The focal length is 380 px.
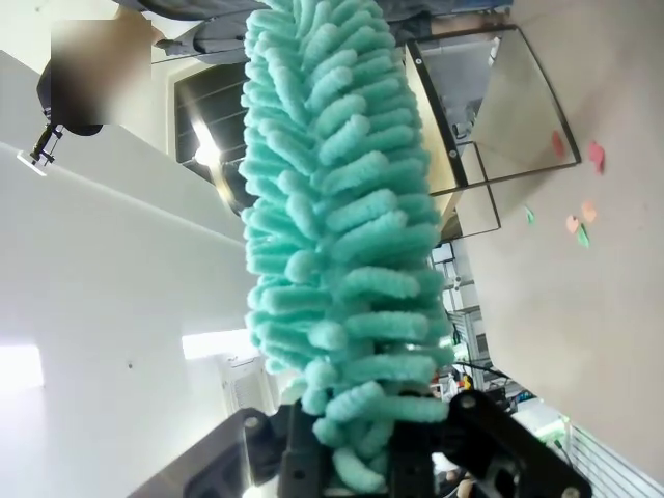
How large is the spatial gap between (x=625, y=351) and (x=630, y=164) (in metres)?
0.21

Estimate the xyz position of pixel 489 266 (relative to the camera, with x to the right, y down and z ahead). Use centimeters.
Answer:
(40.7, 2.6, 91.0)

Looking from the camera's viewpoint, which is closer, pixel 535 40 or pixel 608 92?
pixel 608 92

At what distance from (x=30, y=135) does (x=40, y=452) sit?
170.0cm

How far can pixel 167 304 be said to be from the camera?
2.46 metres

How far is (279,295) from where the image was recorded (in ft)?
0.33

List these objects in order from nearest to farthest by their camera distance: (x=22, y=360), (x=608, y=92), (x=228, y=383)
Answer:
(x=608, y=92), (x=22, y=360), (x=228, y=383)

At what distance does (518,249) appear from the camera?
2.158 ft

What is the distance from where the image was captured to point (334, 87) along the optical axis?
101 millimetres

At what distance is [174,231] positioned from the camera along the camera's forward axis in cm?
278.3

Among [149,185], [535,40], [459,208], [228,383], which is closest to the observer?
[535,40]

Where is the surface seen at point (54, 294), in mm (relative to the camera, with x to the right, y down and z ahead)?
(-1449, 198, 1548)

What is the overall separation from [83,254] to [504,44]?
2.21m

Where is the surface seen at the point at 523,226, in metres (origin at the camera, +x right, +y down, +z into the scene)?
(0.338, -0.052, 0.601)

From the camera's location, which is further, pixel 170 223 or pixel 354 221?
pixel 170 223

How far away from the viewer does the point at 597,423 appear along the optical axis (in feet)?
1.29

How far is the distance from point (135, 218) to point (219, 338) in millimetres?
1219

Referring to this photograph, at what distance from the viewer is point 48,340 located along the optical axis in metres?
1.42

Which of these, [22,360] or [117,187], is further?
[117,187]

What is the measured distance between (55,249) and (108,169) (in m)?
0.79

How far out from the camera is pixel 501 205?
2.284ft

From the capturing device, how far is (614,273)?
327 millimetres

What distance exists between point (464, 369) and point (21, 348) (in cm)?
251.3
